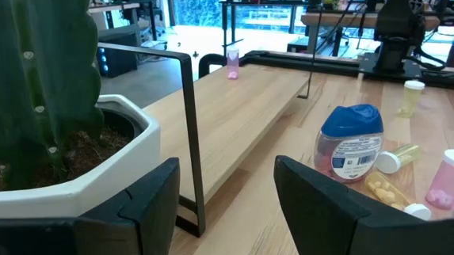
Is the gap between the fingertips and the yellow bottle located at (383, 188) smaller than 65 cm? (yes/no) -> yes
What's the depth to the pink bottle located at (233, 51)? Use cm. Just the number. -> 52.0
Teleop check — nudging the hand 1 cm forward, would it still be short of the cactus located at (21, 28)? (yes/no) -> yes
